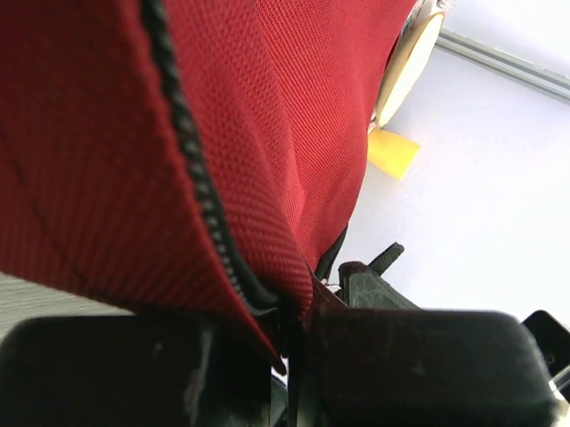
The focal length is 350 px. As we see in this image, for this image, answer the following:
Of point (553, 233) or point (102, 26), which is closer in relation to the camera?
point (102, 26)

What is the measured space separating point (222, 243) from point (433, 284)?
2.456ft

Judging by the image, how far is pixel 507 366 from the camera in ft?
0.105

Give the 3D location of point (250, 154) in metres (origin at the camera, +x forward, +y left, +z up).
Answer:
(0.072, 0.007, 0.013)

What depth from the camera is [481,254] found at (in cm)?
71.6

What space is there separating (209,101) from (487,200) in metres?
0.796

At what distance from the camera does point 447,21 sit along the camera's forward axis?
748 millimetres

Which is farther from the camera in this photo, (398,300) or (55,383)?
(398,300)

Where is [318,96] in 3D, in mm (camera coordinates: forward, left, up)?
(150, -14, 51)

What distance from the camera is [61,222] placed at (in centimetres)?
6.0

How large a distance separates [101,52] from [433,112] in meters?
0.835

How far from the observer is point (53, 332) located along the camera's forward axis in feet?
0.110

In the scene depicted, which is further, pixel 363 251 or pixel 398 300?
pixel 363 251

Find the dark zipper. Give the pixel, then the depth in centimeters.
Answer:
[206, 185], 5.9 centimeters

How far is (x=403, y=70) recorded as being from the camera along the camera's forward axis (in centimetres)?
52.9

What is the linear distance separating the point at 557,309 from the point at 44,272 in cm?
85.4

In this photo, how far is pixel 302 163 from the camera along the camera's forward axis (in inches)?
6.26

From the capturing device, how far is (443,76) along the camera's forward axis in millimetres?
782
